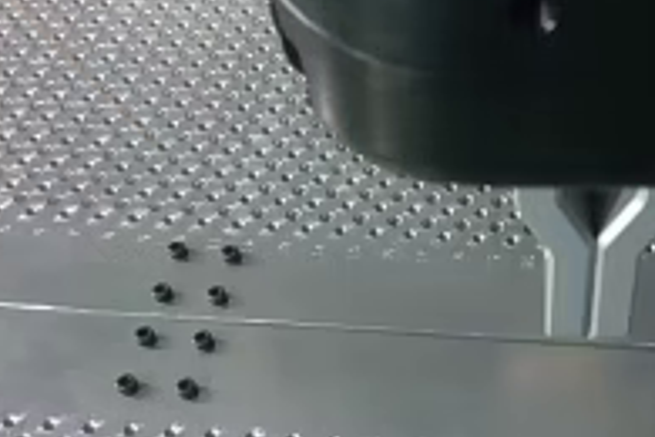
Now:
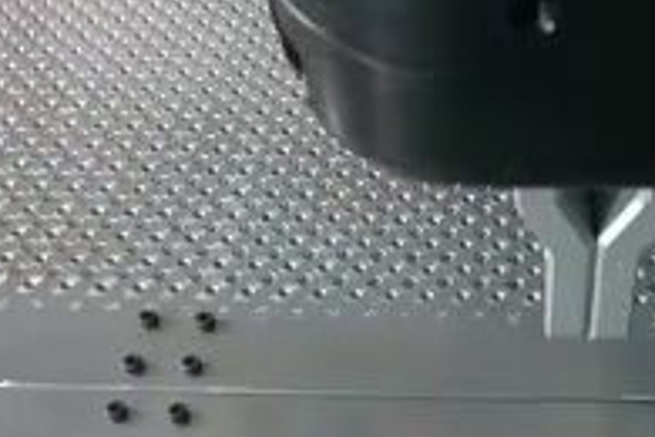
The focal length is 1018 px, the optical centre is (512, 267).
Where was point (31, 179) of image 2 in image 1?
[70, 112]
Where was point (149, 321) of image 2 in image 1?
[178, 252]
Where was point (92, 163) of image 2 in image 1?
[128, 97]
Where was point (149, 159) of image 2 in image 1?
[182, 95]
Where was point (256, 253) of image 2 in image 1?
[281, 190]
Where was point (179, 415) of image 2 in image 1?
[204, 342]
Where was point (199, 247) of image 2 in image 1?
[228, 182]
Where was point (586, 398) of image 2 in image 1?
[591, 341]
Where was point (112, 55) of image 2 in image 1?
out of view
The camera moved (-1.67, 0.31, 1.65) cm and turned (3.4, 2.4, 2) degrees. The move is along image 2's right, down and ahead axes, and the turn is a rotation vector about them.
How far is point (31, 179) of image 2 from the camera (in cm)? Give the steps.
Same point in image 1: (70, 112)
Lens distortion: small
With the camera's turn undone = (70, 112) rotated by (-3.4, -2.4, -2) degrees = (17, 187)
Parallax in x = 17 − 31 = -14 px
Pixels from centre = 17 − 512 = -495 px
Depth = (focal length × move right − pixels from centre × move ahead) / parallax = (1018 × (-1.67) − (-495) × 1.65) / (-14) = (-1700.06 − (-816.75)) / (-14) = -883.31 / (-14) = 63.1 cm
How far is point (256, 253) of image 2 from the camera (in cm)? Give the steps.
Same point in image 1: (281, 190)
Lens distortion: small
With the camera's turn undone = (281, 190) rotated by (-3.4, -2.4, -2) degrees = (235, 259)
Parallax in x = 235 − 256 = -21 px
Pixels from centre = 235 − 512 = -277 px
Depth = (focal length × move right − pixels from centre × move ahead) / parallax = (1018 × (-1.67) − (-277) × 1.65) / (-21) = (-1700.06 − (-457.05)) / (-21) = -1243.01 / (-21) = 59.2 cm
